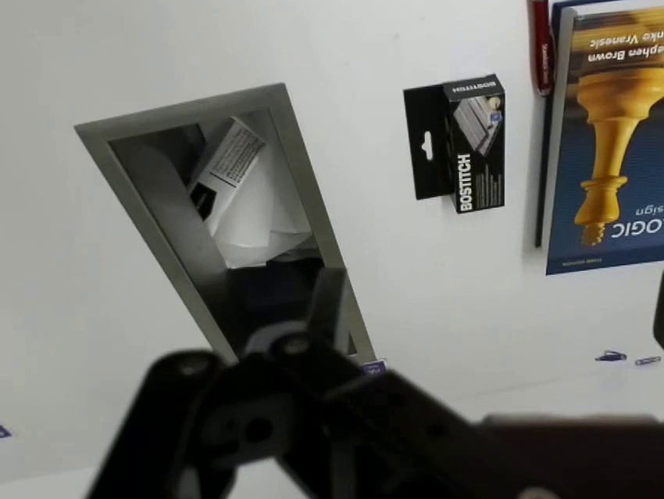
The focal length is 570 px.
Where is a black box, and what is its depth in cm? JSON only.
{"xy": [455, 111], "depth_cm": 43.2}
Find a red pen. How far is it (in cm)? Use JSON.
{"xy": [541, 54], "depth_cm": 43.0}
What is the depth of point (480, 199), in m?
0.486
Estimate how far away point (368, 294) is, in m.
0.581
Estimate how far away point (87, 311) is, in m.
0.562
